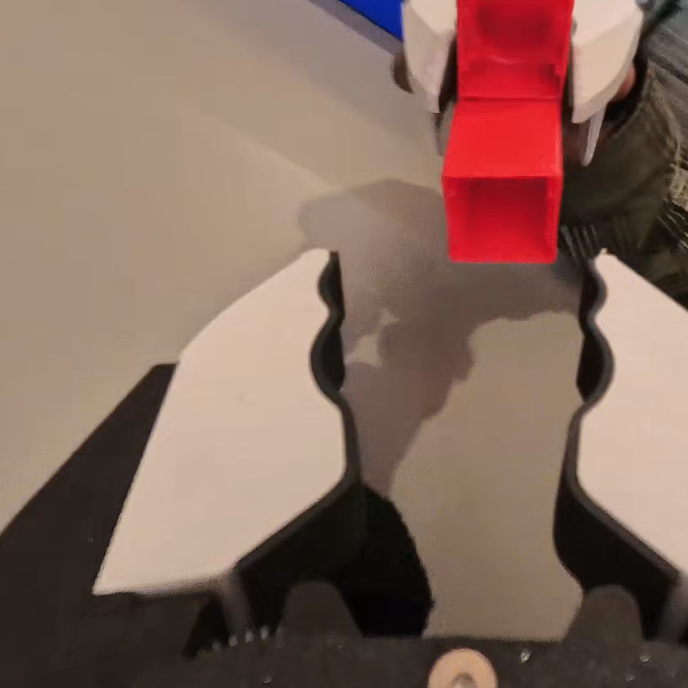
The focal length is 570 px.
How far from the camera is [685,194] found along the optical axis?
31.6cm

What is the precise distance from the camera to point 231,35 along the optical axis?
1.274ft

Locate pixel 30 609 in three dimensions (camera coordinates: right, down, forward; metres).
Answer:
(-0.030, 0.026, 0.069)

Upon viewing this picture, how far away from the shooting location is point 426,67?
0.533ft

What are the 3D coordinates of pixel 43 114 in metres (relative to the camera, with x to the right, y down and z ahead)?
(-0.138, -0.116, 0.306)

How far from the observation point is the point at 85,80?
1.069 feet

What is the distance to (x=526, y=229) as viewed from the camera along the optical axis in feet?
0.507

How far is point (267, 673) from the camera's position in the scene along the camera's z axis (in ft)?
0.181

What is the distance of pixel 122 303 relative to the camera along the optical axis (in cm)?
27.1

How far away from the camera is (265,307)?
0.357ft

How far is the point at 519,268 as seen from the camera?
37.1cm
